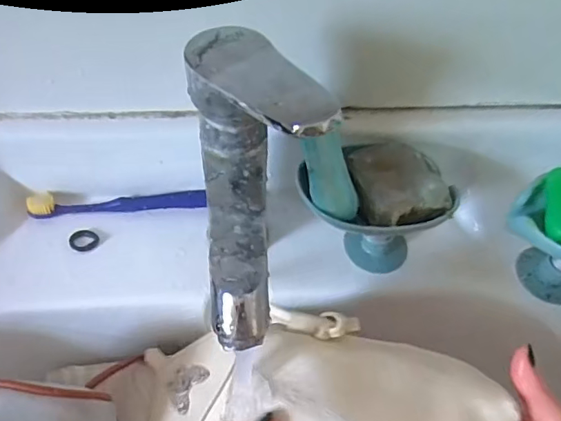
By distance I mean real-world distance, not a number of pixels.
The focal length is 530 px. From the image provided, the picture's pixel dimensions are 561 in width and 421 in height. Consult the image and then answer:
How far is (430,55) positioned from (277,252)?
185 millimetres

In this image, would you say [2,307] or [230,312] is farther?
[2,307]

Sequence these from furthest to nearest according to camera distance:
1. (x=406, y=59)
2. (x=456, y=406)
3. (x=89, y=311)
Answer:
(x=89, y=311), (x=406, y=59), (x=456, y=406)

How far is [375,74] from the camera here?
0.371 metres

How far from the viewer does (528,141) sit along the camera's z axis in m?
0.443

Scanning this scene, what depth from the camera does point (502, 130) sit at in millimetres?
428

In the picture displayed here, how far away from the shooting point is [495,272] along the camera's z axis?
0.432 metres

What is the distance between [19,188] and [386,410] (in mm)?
311

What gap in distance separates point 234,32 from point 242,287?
5.23 inches

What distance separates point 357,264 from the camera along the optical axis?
419mm

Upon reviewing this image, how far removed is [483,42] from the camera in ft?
2.171

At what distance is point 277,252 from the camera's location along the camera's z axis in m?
0.425

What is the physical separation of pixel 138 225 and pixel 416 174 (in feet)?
0.715

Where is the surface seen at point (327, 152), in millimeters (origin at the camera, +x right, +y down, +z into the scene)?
(31, -39, 353)

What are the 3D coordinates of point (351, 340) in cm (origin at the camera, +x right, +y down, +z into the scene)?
(4.1, 7.6, 31.1)

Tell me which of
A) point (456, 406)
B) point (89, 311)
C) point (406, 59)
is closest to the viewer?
point (456, 406)

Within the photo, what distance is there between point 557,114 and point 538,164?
49mm

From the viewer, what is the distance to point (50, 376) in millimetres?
407

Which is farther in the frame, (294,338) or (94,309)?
(94,309)

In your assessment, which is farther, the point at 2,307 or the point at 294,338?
the point at 2,307

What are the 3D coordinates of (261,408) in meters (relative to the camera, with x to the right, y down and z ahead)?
(-0.010, 0.103, 0.275)

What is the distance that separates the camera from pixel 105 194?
0.425m

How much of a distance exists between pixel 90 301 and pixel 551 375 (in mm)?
346
